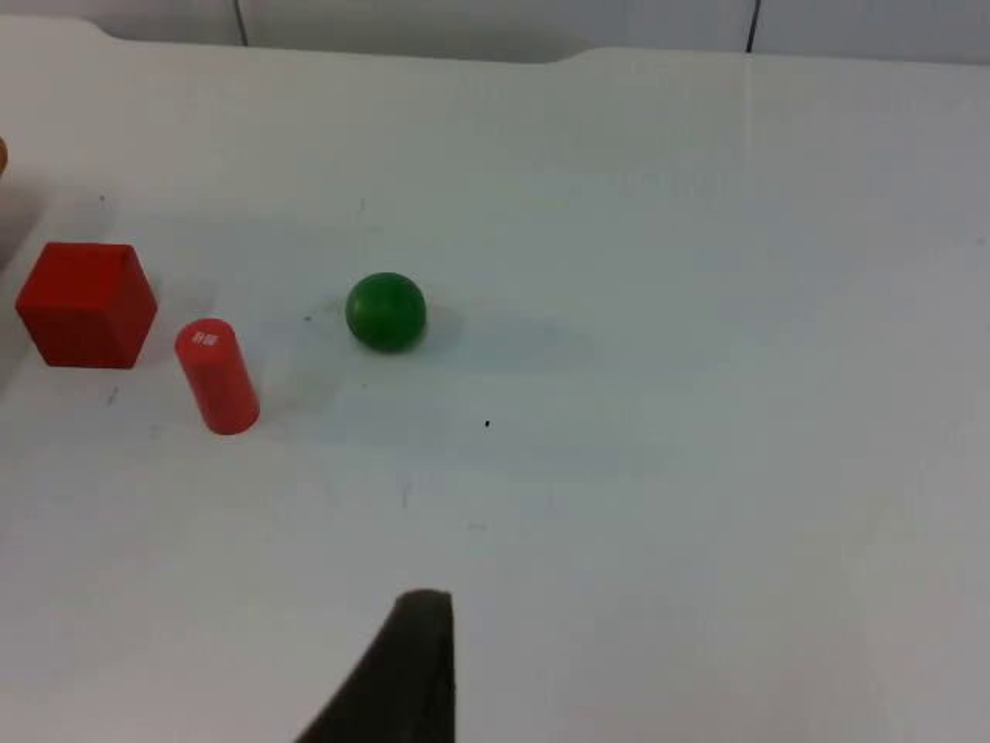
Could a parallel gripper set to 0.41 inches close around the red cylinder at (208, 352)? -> No
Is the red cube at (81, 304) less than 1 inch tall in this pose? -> No
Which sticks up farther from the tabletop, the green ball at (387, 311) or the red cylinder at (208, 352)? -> The red cylinder
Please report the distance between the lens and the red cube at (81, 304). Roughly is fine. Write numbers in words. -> Nineteen inches
